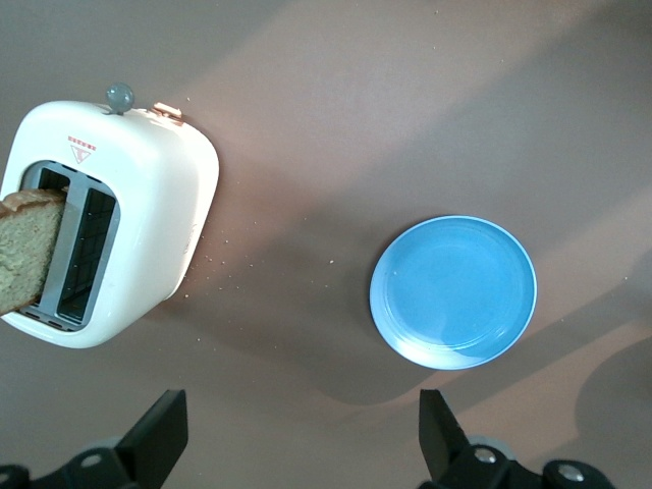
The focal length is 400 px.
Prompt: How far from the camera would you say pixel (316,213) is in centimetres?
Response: 48.7

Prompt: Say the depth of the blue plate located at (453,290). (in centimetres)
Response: 49.8

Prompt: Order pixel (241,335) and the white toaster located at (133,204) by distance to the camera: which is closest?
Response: white toaster located at (133,204)

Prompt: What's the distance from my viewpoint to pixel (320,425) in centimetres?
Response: 56.3

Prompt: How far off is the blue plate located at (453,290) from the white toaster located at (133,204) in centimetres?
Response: 37.3

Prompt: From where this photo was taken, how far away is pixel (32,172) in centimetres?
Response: 32.9

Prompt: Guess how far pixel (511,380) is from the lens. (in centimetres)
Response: 53.1

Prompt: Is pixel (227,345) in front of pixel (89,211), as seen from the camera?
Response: nope

